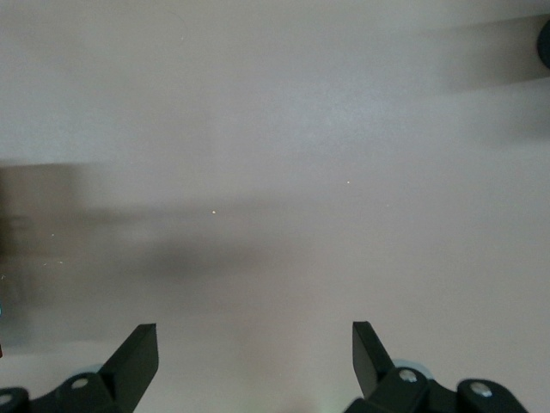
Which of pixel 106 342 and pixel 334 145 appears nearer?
pixel 334 145

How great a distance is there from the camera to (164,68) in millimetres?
564

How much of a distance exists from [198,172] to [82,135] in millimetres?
218

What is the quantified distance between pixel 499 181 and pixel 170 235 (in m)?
0.593

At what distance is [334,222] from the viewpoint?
598 mm

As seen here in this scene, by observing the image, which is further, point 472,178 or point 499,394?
point 472,178

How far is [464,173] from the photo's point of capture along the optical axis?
0.573m

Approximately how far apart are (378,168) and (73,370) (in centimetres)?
72.5

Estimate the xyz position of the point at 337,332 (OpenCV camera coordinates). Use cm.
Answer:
(11.5, 23.9, 63.6)

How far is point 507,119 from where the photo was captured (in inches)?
21.78

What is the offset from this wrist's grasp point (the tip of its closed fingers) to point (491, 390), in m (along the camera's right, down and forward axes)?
(0.072, -0.008, -0.070)

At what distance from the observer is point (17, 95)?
0.582 m

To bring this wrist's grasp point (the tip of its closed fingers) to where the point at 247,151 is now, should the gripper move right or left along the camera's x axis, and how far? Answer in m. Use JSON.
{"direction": "left", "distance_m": 0.040}

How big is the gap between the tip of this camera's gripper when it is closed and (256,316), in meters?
0.496

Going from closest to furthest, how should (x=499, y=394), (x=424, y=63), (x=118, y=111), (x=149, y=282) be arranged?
1. (x=499, y=394)
2. (x=424, y=63)
3. (x=118, y=111)
4. (x=149, y=282)

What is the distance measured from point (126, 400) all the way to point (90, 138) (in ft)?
1.907

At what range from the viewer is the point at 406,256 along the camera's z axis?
23.76 inches

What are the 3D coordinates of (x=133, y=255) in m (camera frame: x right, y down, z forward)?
(-0.271, 0.091, 0.626)

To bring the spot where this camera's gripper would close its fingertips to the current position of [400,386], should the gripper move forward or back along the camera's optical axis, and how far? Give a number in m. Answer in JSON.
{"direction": "back", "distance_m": 0.064}

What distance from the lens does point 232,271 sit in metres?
0.622

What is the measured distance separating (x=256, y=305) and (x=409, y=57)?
51.1 cm

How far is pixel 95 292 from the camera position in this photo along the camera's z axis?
0.643 m

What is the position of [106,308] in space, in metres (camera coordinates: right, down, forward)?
(-0.334, 0.197, 0.648)

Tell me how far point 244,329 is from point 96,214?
353 mm

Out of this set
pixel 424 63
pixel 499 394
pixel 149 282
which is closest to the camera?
pixel 499 394

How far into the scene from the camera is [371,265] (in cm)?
60.9
